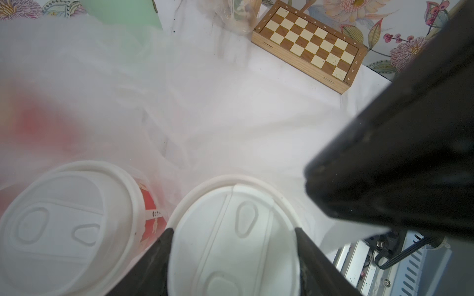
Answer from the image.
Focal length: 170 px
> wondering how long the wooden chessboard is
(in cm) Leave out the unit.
23.9
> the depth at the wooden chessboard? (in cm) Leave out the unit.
37.4
